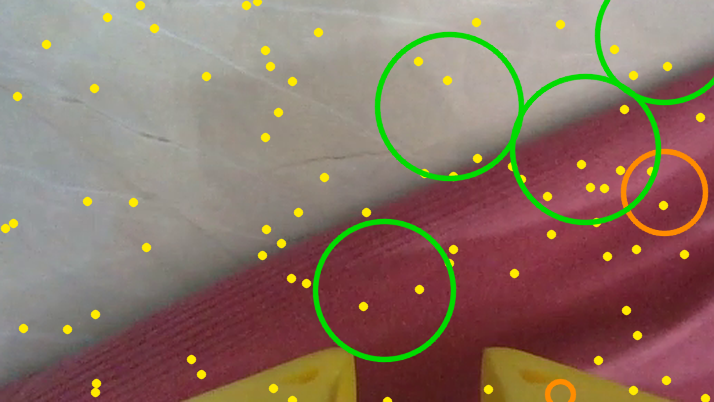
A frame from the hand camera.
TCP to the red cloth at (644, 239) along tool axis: 3.8 centimetres
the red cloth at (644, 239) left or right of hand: Right
